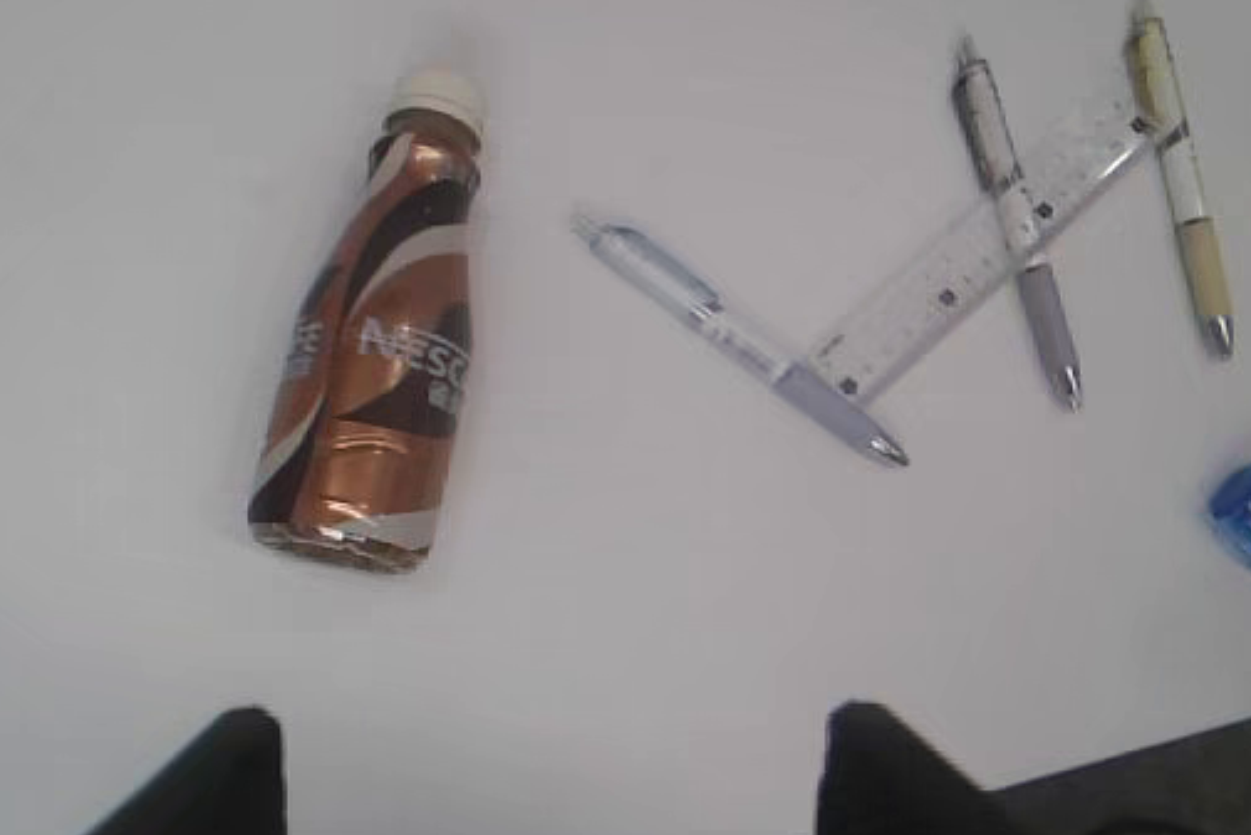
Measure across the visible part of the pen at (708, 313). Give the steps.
Real span ≈ 14.8 cm
Opposite edges: (578, 213), (906, 465)
Apparent span = √((906 - 578)² + (465 - 213)²) = 414 px
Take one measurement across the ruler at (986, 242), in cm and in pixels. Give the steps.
Real span ≈ 15.9 cm
Opposite edges: (833, 383), (1135, 107)
Apparent span = √((1135 - 833)² + (383 - 107)²) = 409 px
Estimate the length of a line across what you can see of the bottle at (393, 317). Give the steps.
Real span ≈ 5.1 cm
Opposite edges: (306, 297), (468, 335)
Apparent span = √((468 - 306)² + (335 - 297)²) = 166 px
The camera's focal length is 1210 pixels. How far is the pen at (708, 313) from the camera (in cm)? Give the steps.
Distance from the camera = focal length × real span / apparent span = 1210 × 14.8 / 414 = 43.3 cm
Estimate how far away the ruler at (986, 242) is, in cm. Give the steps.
Distance from the camera = focal length × real span / apparent span = 1210 × 15.9 / 409 = 47.0 cm
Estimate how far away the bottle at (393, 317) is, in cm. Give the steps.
Distance from the camera = focal length × real span / apparent span = 1210 × 5.1 / 166 = 37.2 cm
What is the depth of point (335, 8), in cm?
43.9
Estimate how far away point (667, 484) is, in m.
0.430
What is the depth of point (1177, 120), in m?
0.470
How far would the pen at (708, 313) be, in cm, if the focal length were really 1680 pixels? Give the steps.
Distance from the camera = focal length × real span / apparent span = 1680 × 14.8 / 414 = 60.1 cm
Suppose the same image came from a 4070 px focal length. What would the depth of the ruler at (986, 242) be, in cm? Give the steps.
Distance from the camera = focal length × real span / apparent span = 4070 × 15.9 / 409 = 158.2 cm
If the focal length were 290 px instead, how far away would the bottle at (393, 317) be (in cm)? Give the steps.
Distance from the camera = focal length × real span / apparent span = 290 × 5.1 / 166 = 8.9 cm
